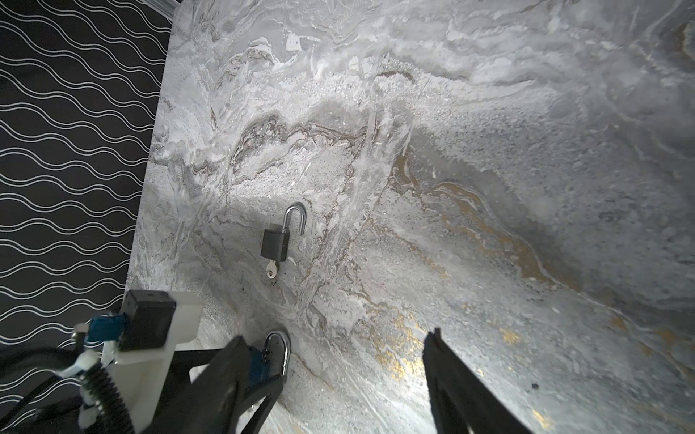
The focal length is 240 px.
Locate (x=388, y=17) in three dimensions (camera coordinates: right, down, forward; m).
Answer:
(0.049, -0.165, 0.221)

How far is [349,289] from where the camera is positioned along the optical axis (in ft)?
0.69

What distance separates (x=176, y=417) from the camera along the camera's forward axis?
0.06 metres

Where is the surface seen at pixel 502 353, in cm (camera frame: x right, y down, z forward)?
(10.0, 8.0, 14.4)

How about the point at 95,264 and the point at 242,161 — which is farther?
the point at 95,264

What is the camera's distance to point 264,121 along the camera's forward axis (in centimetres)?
31.4

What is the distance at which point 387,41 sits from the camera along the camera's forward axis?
0.719 feet

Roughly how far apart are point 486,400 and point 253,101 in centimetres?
36.4

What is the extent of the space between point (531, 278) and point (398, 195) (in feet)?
0.32

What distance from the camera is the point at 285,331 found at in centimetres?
25.0

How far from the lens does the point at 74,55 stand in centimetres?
50.9

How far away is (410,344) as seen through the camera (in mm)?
176

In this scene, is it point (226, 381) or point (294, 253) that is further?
point (294, 253)

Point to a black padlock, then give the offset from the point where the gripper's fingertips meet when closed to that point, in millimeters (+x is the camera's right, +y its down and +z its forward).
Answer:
(275, 245), offset (-62, -16, 163)

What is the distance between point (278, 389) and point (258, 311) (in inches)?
3.02

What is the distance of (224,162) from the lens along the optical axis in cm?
36.1

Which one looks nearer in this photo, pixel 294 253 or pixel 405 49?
pixel 405 49

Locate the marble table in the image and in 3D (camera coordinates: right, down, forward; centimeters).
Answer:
[489, 188], at (10.1, -1.4, 15.9)

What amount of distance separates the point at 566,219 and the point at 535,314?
5.3 centimetres
